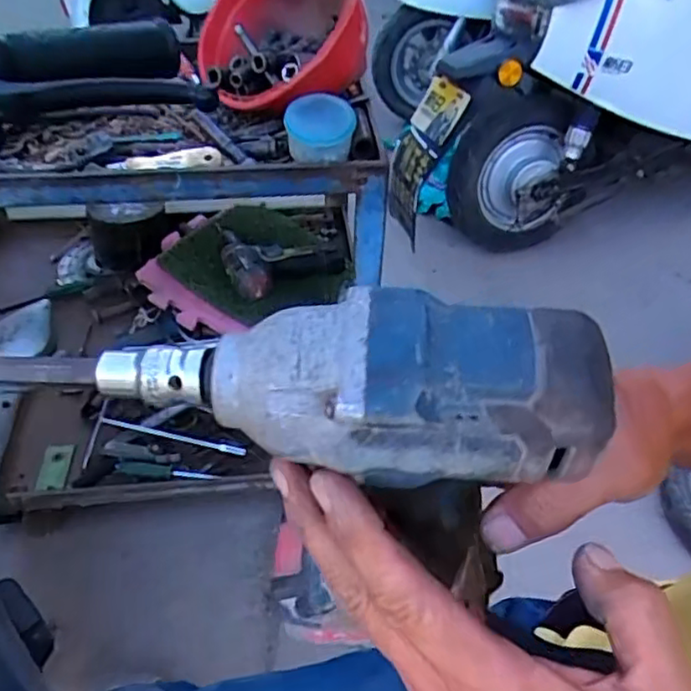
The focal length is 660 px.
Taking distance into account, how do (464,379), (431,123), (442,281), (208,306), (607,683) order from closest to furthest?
(464,379), (607,683), (208,306), (431,123), (442,281)

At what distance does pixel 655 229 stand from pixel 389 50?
0.963 metres

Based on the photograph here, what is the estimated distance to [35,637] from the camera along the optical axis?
0.800m

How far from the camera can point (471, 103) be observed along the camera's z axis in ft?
4.681

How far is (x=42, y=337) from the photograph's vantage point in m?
0.931

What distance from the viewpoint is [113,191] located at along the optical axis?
27.64 inches

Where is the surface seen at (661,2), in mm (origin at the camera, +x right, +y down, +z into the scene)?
(635, -691, 1332)

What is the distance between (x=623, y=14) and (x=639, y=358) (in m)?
0.912

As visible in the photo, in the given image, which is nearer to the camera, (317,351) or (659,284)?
(317,351)

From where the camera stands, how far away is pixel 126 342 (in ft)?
3.107

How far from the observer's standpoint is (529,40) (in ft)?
4.534

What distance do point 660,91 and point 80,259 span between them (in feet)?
4.052

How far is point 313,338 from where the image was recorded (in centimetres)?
20.8

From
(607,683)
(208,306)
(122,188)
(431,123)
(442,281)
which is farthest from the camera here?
(442,281)

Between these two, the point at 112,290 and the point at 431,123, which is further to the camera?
the point at 431,123

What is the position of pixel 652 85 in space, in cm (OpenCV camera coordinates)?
(65.7, -55.7, 141.9)

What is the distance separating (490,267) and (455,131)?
1.244 feet

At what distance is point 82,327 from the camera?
0.966m

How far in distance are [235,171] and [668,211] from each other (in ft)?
4.349

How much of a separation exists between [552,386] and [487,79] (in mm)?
1387

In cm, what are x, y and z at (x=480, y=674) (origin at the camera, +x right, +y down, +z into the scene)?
(4.3, 10.5, 20.9)

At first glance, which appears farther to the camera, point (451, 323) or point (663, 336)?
point (663, 336)

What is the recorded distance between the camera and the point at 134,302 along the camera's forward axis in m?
1.004
